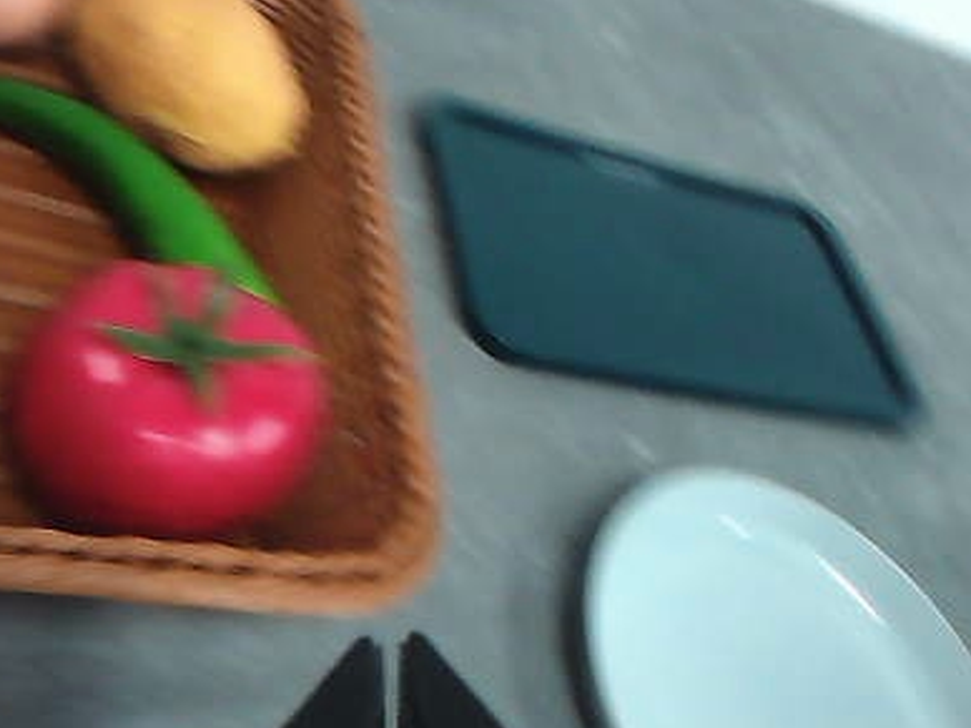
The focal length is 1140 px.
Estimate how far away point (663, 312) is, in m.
0.528
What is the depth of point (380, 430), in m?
0.333
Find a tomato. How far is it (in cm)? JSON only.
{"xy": [169, 405], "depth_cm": 27.9}
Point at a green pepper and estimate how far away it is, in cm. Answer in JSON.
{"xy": [176, 224], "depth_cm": 36.4}
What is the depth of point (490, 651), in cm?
37.2
